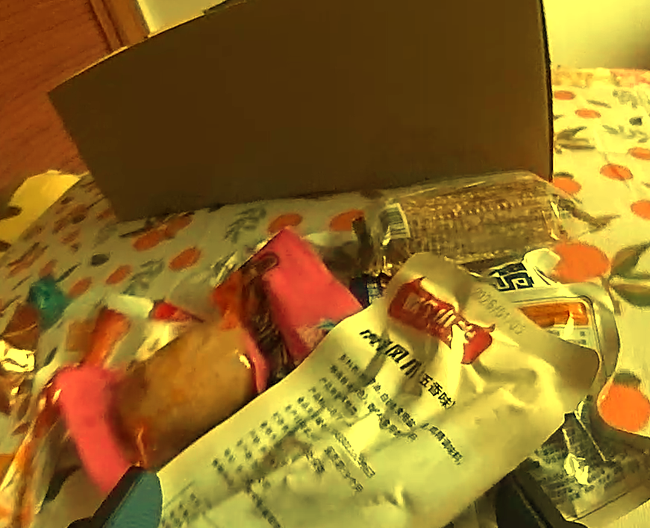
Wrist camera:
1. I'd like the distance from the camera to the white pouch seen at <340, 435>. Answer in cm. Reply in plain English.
Looks like 11.0 centimeters.
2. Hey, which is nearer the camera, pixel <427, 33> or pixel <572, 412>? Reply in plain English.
That would be pixel <572, 412>.
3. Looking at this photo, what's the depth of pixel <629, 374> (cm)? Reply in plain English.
Its depth is about 12.5 centimeters.
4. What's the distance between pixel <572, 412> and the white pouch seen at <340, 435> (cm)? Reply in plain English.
approx 6.1 centimeters
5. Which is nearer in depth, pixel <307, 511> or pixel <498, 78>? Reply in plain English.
Pixel <307, 511>, by the look of it.
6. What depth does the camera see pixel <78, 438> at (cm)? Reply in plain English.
I'd say 13.1 centimeters.
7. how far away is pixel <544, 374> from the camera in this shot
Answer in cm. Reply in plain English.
10.9 centimeters or so.
